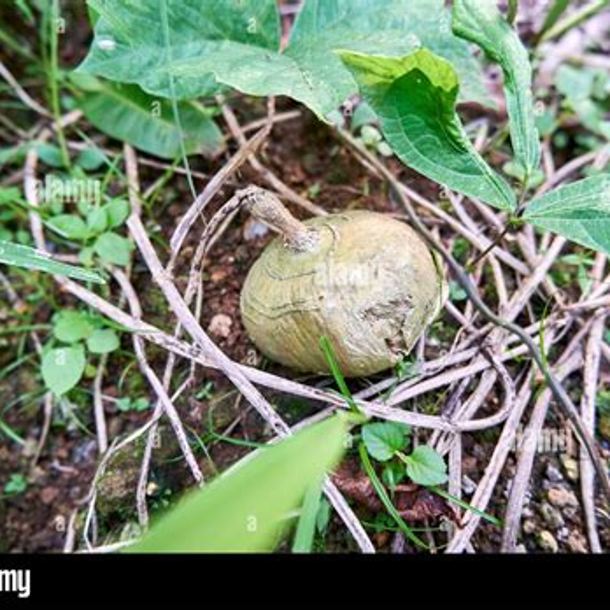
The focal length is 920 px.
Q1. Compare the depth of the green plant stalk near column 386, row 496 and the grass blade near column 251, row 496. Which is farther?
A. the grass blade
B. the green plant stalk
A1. B

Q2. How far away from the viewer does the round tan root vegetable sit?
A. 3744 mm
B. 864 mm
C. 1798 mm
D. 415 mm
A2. D

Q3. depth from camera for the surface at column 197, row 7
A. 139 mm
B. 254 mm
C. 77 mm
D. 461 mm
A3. D

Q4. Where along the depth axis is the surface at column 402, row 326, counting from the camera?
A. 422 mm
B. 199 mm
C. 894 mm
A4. A

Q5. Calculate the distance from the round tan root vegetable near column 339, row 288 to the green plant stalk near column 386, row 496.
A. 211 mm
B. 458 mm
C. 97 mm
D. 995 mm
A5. C

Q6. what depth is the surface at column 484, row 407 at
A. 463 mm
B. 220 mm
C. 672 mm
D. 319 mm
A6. A

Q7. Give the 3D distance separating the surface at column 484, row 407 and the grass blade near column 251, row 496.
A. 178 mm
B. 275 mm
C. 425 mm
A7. A

